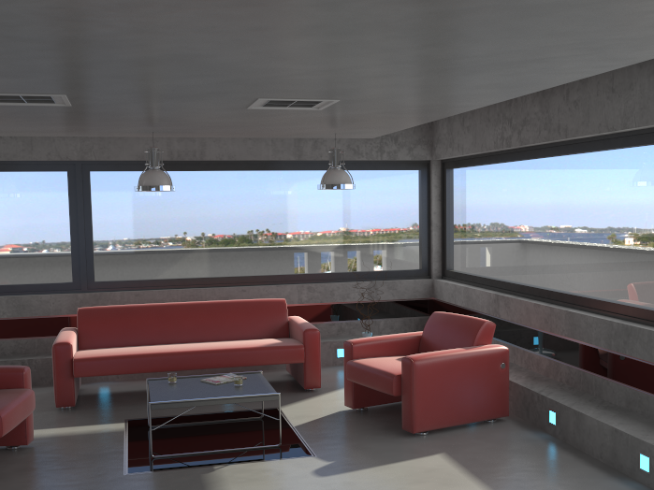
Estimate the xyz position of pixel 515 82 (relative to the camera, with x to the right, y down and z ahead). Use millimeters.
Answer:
(1138, -980, 5035)

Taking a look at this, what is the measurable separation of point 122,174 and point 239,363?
2876 millimetres

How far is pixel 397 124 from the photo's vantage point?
762 centimetres

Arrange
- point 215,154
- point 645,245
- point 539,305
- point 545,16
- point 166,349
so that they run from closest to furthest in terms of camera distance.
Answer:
point 545,16, point 645,245, point 539,305, point 166,349, point 215,154

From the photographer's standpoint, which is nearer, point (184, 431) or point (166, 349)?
point (184, 431)

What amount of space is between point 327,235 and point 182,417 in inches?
135

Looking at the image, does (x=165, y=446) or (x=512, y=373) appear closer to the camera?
(x=165, y=446)

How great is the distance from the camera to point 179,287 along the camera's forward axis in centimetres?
981

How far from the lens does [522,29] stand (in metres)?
3.49

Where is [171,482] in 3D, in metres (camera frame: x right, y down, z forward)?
(-1.09, 1.67, 5.77)

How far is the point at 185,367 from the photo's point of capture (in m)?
8.10

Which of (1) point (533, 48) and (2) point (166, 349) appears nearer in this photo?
(1) point (533, 48)

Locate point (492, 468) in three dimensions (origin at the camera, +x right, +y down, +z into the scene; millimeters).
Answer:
(1198, 1621, 5899)

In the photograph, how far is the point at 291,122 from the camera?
733 cm

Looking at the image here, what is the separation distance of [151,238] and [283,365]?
214cm

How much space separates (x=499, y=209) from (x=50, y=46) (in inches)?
239

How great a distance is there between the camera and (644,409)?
6.12 meters

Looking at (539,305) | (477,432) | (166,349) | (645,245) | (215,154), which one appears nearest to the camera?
(645,245)

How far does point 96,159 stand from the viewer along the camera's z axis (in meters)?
9.47

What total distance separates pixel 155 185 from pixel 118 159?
1792mm

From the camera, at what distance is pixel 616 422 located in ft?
19.6

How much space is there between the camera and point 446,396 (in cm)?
685

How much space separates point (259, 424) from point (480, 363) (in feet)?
6.61
